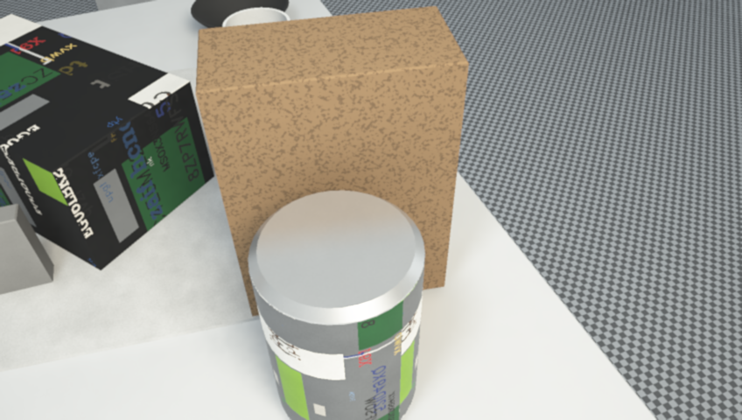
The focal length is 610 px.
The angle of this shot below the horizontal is 44 degrees.
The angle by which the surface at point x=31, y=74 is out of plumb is 90 degrees.
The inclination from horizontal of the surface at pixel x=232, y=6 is 40 degrees.
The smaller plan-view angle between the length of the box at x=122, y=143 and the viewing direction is 57 degrees.
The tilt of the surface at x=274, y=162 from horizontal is 90 degrees.
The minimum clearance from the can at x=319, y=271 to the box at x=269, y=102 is 1.3 cm.
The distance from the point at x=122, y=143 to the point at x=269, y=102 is 14.7 cm.
